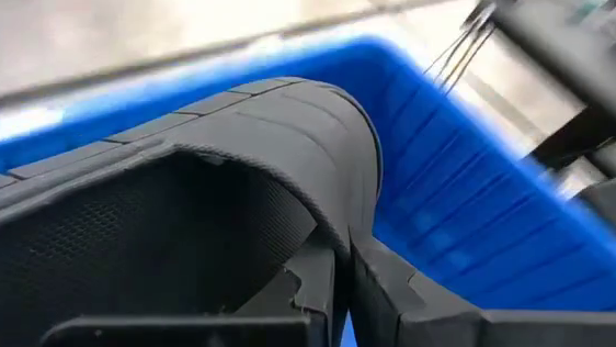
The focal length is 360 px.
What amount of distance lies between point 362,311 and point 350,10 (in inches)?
108.28

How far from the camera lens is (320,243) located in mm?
89

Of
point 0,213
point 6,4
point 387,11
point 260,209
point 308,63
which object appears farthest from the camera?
point 387,11

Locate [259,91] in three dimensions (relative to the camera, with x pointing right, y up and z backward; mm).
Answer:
(-18, 31, -133)

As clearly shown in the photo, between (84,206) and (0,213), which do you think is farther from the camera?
(84,206)

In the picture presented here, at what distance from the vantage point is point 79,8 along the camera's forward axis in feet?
5.727

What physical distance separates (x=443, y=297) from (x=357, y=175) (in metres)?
0.065

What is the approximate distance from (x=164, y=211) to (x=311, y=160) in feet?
0.236

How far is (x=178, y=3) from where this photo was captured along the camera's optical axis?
1.997 m

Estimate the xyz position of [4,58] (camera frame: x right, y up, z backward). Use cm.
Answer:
(-125.3, 47.4, -144.6)

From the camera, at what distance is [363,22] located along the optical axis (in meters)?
2.507

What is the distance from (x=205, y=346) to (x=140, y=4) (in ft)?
7.412

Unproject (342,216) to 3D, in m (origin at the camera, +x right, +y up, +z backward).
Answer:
(0.009, -0.012, -0.098)

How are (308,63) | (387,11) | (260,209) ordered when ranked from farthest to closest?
(387,11), (308,63), (260,209)

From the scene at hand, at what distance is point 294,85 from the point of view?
0.146 metres

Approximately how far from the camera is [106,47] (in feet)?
5.421

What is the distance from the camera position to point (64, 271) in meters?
0.113

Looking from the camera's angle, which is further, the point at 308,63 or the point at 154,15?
the point at 154,15

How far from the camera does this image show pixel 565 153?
0.791 m

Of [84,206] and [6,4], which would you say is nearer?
[84,206]

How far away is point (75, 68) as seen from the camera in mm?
1530

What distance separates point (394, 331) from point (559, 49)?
0.906 meters

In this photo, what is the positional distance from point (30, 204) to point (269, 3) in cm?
245.5
